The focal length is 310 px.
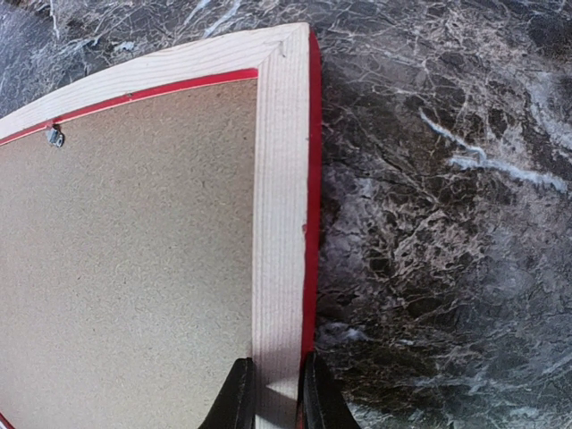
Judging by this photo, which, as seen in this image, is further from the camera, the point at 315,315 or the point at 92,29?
the point at 92,29

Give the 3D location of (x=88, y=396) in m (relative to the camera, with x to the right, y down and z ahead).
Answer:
(-0.114, 0.108, 0.136)

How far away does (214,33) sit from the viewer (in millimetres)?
113

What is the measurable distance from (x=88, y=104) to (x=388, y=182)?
0.436 ft

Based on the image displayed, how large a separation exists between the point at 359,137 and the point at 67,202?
0.460ft

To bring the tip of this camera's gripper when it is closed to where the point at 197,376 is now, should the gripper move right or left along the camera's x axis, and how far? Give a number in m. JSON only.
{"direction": "left", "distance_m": 0.034}

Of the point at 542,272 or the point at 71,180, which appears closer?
the point at 542,272

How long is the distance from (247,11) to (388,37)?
59 mm

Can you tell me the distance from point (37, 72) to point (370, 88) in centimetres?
22.8

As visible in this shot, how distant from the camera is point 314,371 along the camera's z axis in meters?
0.081

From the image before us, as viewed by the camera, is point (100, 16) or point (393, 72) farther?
point (100, 16)

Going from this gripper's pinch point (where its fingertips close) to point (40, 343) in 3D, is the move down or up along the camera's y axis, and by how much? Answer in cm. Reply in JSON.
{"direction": "down", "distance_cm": 3.3}

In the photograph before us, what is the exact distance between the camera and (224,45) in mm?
95

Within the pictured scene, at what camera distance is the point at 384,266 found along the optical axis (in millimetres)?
95

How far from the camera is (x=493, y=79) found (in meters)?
0.080

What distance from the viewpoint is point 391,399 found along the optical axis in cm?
9.4

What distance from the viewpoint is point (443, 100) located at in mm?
87

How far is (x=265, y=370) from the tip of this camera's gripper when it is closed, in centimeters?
0.5

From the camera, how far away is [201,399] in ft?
0.369

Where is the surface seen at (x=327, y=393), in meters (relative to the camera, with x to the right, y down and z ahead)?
(0.013, 0.046, 0.069)

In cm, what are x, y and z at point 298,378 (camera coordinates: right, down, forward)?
(0.6, 5.2, 8.8)

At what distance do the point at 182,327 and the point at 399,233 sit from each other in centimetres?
8.9

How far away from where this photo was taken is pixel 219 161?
10.6 cm

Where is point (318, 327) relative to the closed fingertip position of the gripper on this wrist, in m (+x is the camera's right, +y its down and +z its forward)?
(0.014, -0.012, 0.009)

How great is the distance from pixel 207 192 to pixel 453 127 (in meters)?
0.088
